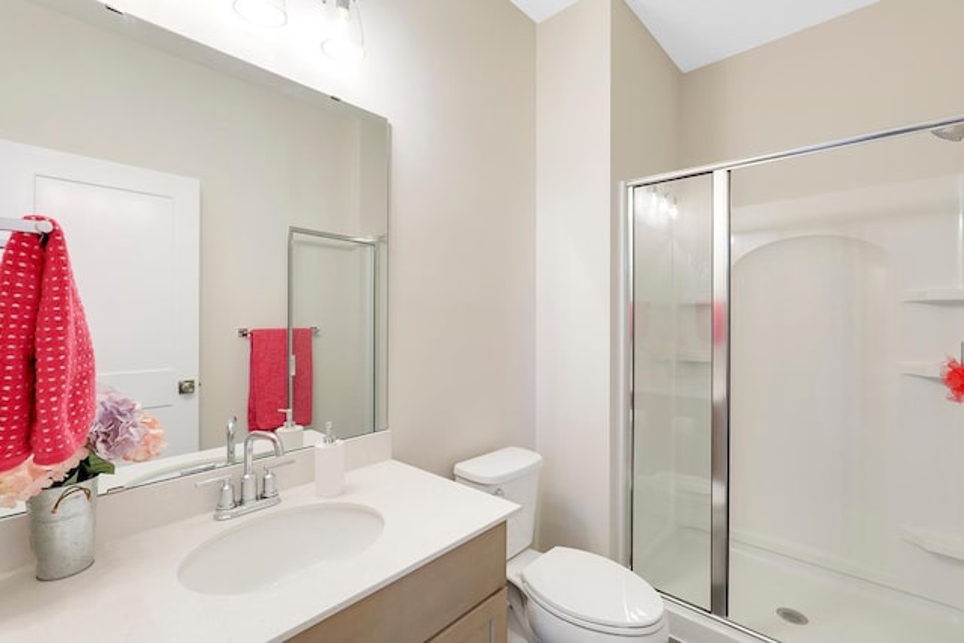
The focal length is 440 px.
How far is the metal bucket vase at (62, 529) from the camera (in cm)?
77.5
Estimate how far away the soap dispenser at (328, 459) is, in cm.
116.2
